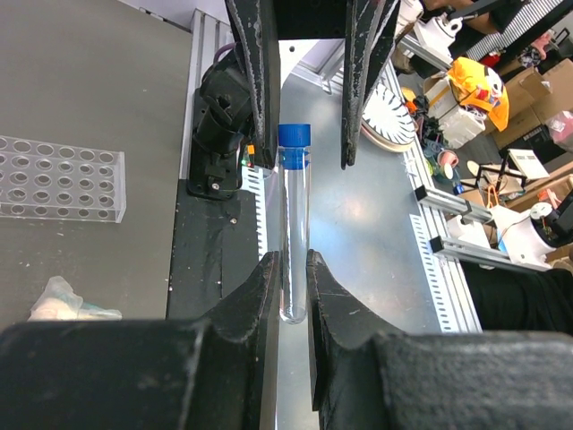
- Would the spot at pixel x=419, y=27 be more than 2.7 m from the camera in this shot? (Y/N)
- N
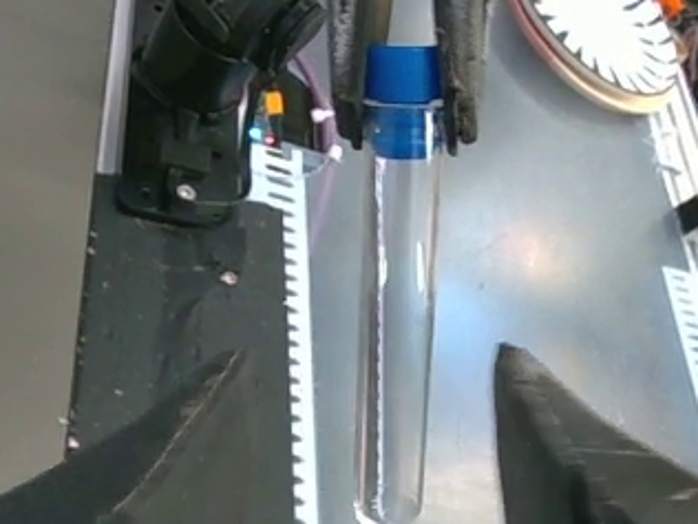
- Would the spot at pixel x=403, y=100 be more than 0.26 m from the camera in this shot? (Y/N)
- N
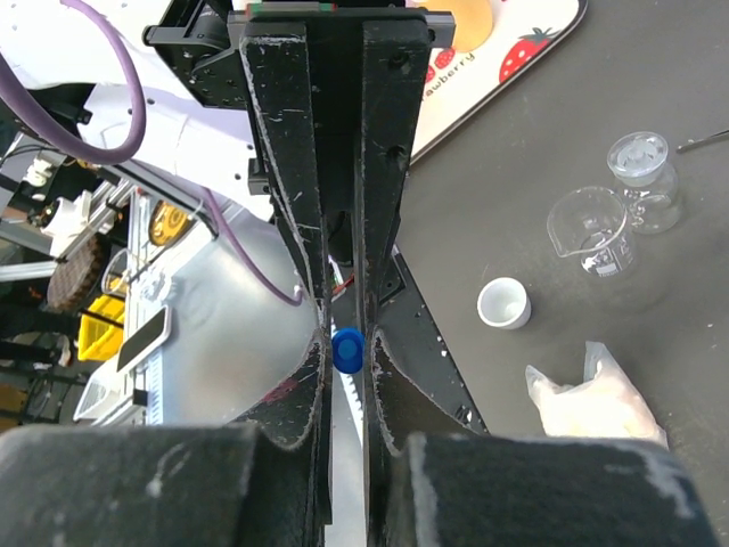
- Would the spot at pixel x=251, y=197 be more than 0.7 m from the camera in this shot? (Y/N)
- N
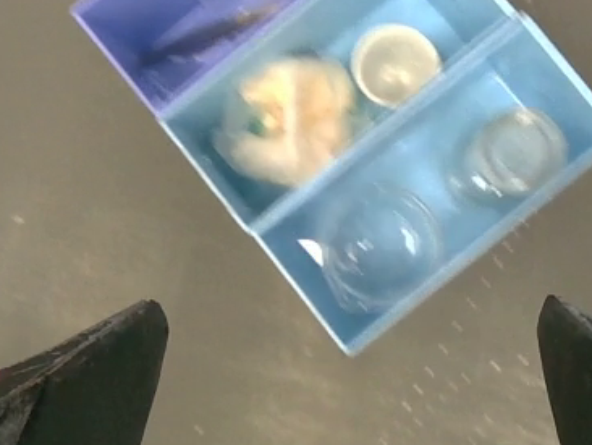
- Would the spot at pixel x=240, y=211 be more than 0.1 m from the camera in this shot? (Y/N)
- Y
